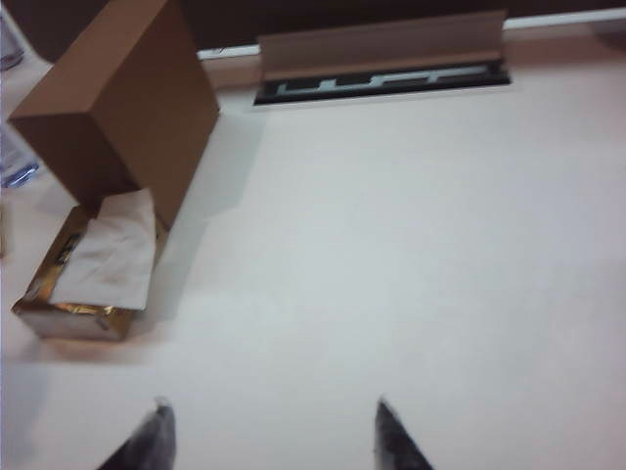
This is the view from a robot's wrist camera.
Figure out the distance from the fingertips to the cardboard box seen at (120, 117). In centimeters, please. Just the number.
42.7
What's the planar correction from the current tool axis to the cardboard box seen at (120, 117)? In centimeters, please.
left by 19.7; down by 5.3
